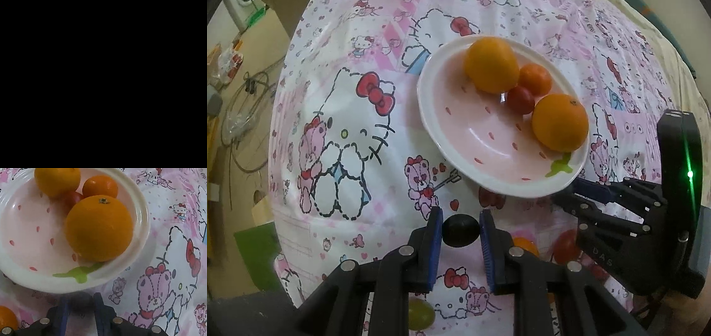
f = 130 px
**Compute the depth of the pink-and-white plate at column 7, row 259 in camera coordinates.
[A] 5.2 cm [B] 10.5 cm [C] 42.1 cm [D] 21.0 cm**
[B]

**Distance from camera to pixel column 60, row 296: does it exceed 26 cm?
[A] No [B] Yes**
[A]

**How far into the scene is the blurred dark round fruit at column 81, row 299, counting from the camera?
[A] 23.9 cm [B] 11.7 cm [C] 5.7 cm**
[B]

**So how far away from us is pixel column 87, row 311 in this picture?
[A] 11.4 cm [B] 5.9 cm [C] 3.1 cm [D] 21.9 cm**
[A]

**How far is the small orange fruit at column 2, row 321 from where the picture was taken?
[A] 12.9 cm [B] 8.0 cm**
[B]

